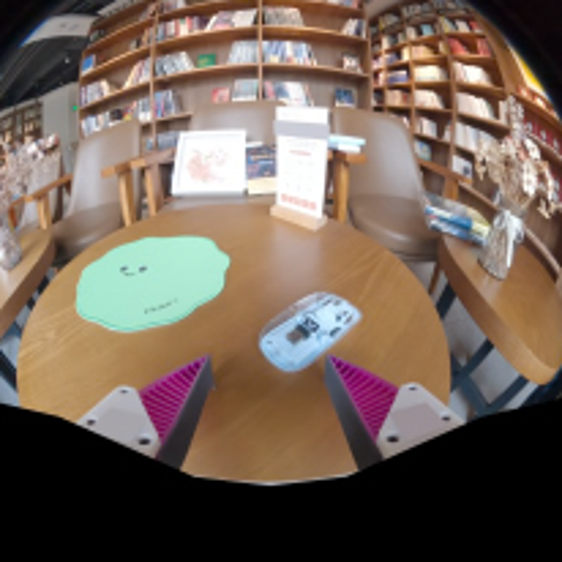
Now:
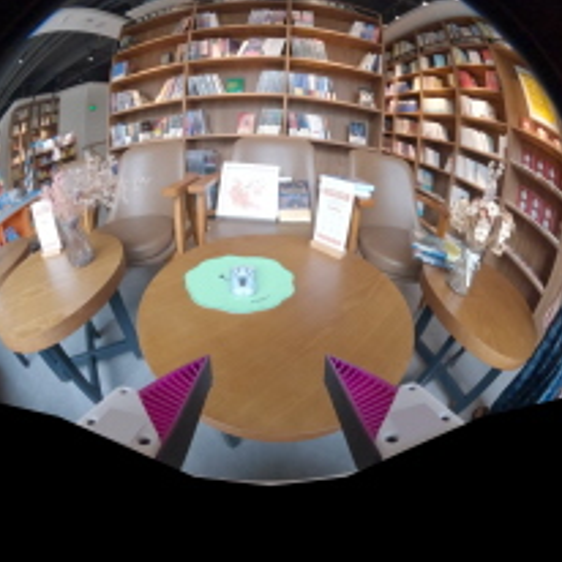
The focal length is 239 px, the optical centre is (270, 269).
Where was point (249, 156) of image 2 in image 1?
[211, 124]
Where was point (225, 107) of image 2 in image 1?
[197, 85]
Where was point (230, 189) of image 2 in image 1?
[188, 162]
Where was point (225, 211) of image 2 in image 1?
[182, 188]
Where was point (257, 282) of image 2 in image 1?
[168, 275]
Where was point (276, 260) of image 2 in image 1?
[211, 238]
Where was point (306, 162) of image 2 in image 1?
hidden
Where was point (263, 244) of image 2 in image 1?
[202, 217]
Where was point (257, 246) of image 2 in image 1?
[193, 221]
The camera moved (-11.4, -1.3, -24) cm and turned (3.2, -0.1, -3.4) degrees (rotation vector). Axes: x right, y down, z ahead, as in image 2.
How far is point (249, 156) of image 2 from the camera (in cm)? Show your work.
Match in image 1: (211, 124)
Lens distortion: too large to triangulate
Estimated depth ≈ 117.8 cm
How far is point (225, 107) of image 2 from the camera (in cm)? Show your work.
Match in image 1: (197, 85)
Lens distortion: too large to triangulate
Estimated depth ≈ 190.0 cm
